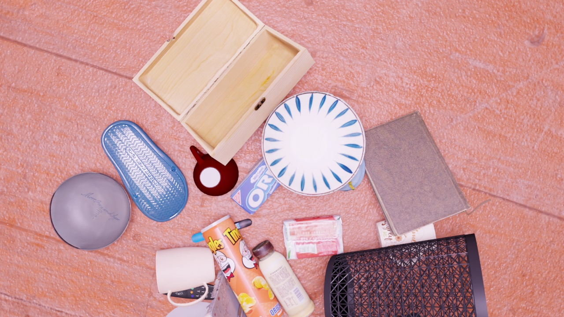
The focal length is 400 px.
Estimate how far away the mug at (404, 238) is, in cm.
79.1
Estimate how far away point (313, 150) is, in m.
0.676
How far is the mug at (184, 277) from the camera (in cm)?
76.3
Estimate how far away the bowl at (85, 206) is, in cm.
77.3
